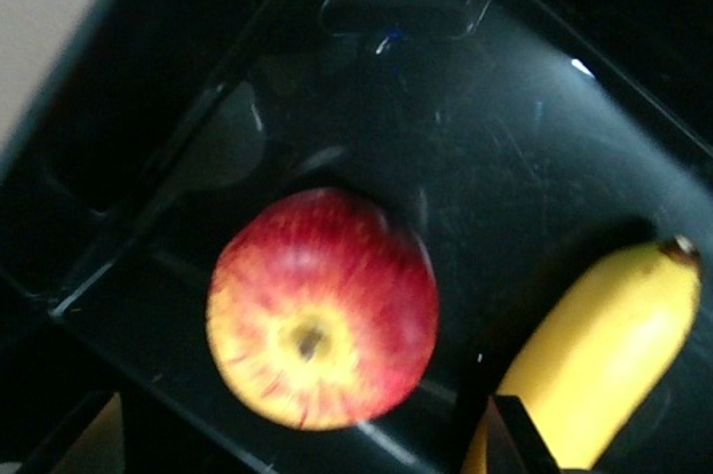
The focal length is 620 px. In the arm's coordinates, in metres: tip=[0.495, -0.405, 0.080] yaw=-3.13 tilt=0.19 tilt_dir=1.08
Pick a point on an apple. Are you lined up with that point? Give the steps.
Apple: pixel (322, 306)
Spot straight below the gripper: (313, 389)
Error right in the picture ≈ 0.003 m
Error up in the picture ≈ 0.027 m
Picture right, in the arm's axes = (cos(yaw), sin(yaw)) = (cos(-3.13), sin(-3.13)) = (-1.000, -0.012)
Picture up, in the arm's axes = (-sin(yaw), cos(yaw)) = (0.012, -1.000)
Move = error right × picture right + error up × picture up = 0.003 × (-1.000, -0.012) + 0.027 × (0.012, -1.000) = (-0.003, -0.027) m
Goal = tip + move = (0.495, -0.405) + (-0.003, -0.027) = (0.492, -0.432) m
Length of the move = √((-0.003)² + (-0.027)²) = 0.027 m
Lined up (within 0.02 m)? 0.027 ≥ 0.02, so no
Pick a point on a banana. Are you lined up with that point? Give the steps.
Banana: pixel (600, 351)
Spot straight below the gripper: (313, 389)
Error right in the picture ≈ 0.090 m
Error up in the picture ≈ -0.001 m
Picture right, in the arm's axes = (cos(yaw), sin(yaw)) = (cos(-3.13), sin(-3.13)) = (-1.000, -0.012)
Picture up, in the arm's axes = (-sin(yaw), cos(yaw)) = (0.012, -1.000)
Move = error right × picture right + error up × picture up = 0.090 × (-1.000, -0.012) + (-0.001) × (0.012, -1.000) = (-0.090, 0.000) m
Goal = tip + move = (0.495, -0.405) + (-0.090, 0.000) = (0.405, -0.405) m
Length of the move = √((-0.090)² + 0.000²) = 0.090 m
Lined up (within 0.02 m)? 0.090 ≥ 0.02, so no
